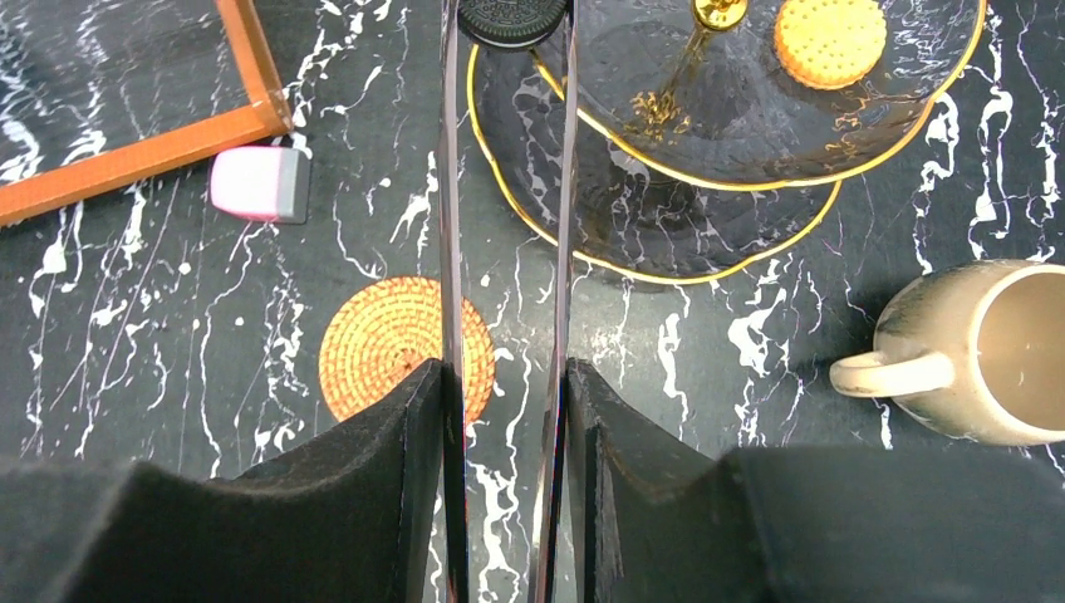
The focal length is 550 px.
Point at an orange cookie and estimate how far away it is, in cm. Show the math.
Position in the image: (830, 37)
Opposite edges: (775, 45), (884, 45)
Span in pixels = 884 − 775 = 109 px
True span ≈ 4.6 cm
Depth = focal length × true span / span in pixels = 550 × 4.6 / 109 = 23.2 cm
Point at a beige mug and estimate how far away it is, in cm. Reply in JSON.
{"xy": [963, 361], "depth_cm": 26.7}
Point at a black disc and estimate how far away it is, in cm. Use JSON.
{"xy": [519, 25], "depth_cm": 15.6}
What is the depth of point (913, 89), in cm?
22.1
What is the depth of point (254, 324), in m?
0.338
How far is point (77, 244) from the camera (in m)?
0.337
